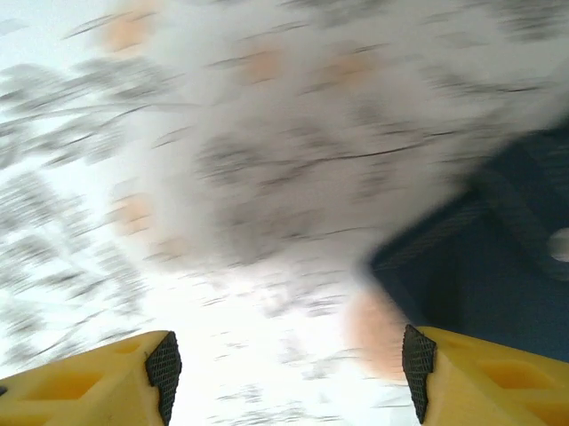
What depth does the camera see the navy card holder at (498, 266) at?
11.4 centimetres
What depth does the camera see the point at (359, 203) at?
11.7 centimetres
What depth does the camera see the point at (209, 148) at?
11.9 centimetres
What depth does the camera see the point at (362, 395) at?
12.7 centimetres
